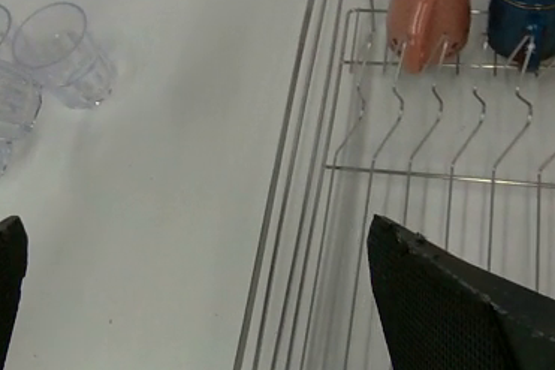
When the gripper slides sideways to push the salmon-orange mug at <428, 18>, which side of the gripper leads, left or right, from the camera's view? right
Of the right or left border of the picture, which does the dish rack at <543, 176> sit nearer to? right
